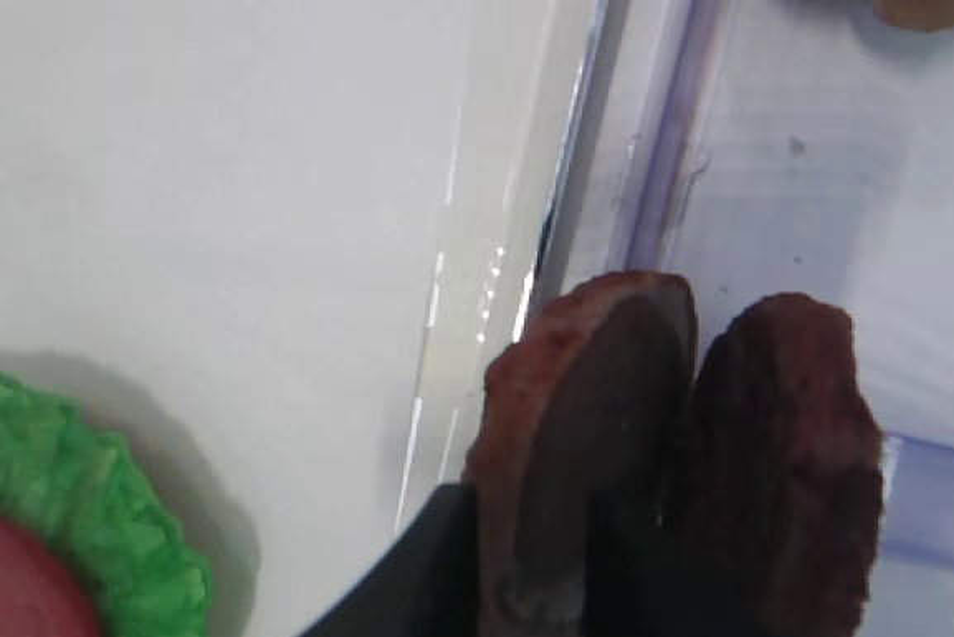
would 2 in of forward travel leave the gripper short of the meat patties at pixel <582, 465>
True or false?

false

